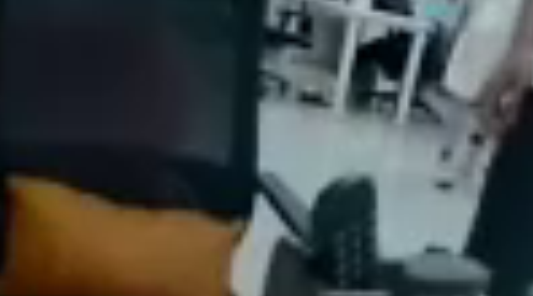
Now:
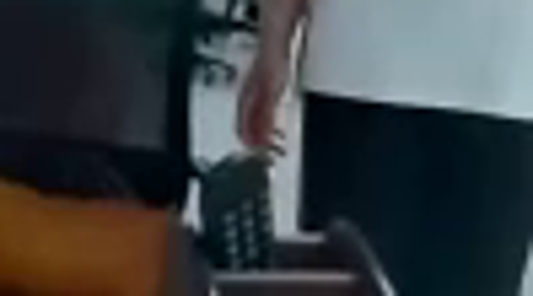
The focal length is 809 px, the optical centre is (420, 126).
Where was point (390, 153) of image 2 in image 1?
moved
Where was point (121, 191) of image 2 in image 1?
[188, 202]
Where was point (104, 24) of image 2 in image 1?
[170, 36]
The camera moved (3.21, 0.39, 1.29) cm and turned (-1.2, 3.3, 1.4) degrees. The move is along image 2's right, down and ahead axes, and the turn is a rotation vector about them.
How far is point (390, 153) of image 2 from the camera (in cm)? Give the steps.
In image 1: it moved, so can't triangulate
Depth ~ 111.0 cm
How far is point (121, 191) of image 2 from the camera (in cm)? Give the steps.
In image 1: (188, 202)
Lens distortion: too large to triangulate
Depth ~ 126.4 cm
